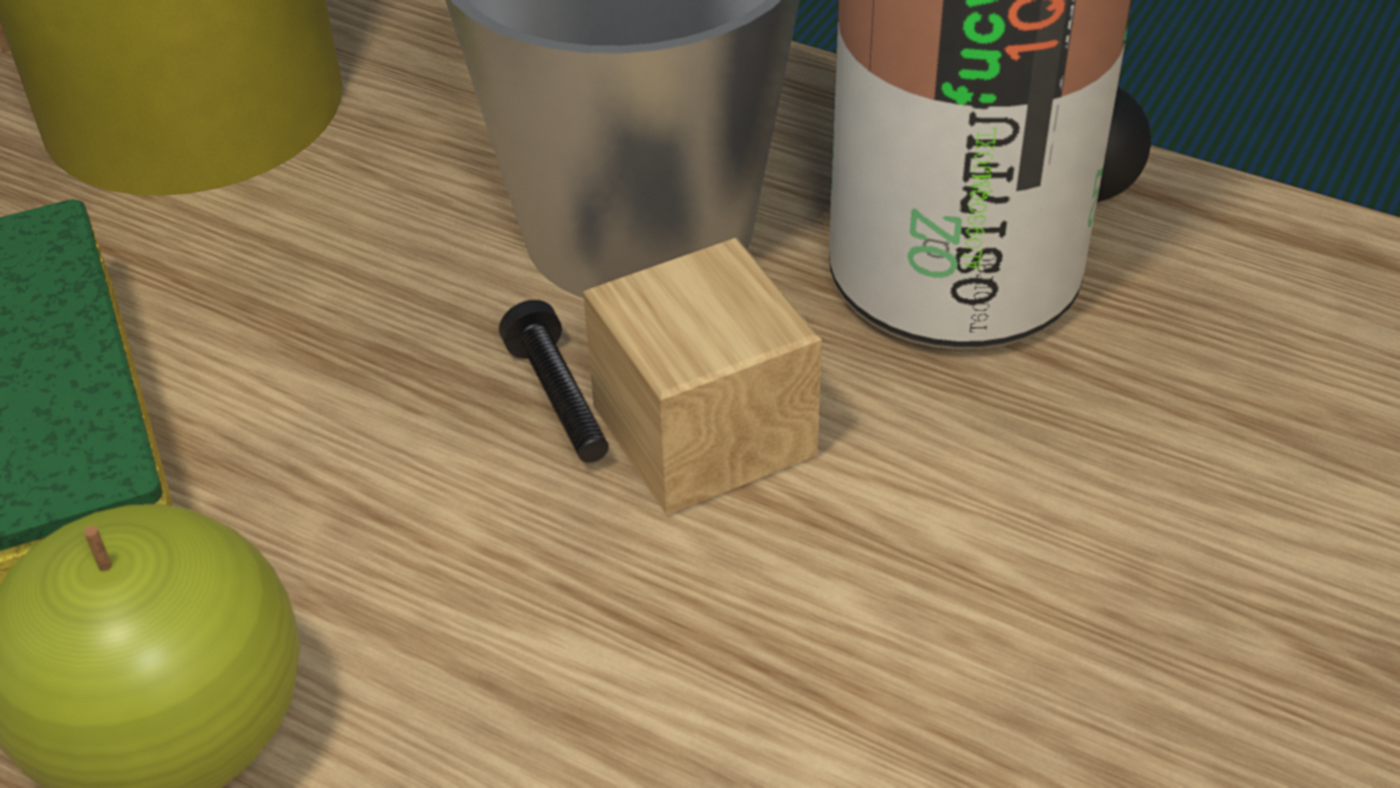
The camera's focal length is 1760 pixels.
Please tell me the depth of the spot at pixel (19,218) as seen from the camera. 17.2 inches
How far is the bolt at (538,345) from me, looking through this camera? 17.0 inches
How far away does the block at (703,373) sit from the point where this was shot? 15.1 inches
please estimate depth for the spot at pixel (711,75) 15.8 inches
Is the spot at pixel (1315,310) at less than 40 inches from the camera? yes
